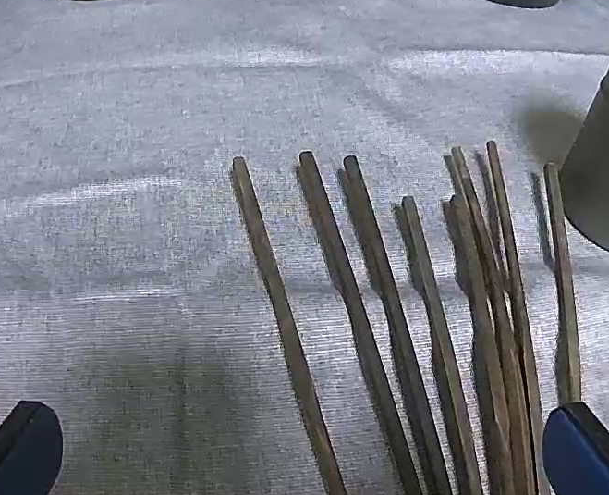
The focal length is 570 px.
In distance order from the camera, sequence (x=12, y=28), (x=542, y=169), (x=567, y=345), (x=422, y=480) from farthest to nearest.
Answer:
(x=12, y=28) → (x=542, y=169) → (x=567, y=345) → (x=422, y=480)

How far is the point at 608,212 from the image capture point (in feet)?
0.725

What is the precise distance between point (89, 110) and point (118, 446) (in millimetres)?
183

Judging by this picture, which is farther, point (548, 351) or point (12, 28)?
point (12, 28)

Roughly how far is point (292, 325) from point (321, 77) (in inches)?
6.49

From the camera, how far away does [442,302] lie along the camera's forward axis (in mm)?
223

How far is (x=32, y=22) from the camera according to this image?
341 millimetres

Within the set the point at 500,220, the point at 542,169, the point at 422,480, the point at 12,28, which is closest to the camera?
the point at 422,480

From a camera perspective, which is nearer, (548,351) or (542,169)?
(548,351)

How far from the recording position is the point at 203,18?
349 millimetres

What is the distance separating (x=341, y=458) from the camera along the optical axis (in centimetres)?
17.9

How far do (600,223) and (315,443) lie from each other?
15.6 centimetres

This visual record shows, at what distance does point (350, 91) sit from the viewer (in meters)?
0.307

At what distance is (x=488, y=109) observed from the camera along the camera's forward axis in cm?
31.0

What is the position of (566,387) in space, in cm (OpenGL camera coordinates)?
(10.2, -5.4, -20.0)

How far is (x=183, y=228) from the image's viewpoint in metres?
0.235

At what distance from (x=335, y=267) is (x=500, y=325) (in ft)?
0.229

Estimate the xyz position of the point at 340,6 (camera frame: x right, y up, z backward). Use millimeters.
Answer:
(26, 168, -373)

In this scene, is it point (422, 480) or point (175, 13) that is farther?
point (175, 13)

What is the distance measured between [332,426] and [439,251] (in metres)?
0.093

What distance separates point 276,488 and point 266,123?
0.180m

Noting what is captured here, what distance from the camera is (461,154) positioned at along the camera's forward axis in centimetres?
27.6

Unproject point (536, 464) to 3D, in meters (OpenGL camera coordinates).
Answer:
(0.082, -0.076, -0.178)
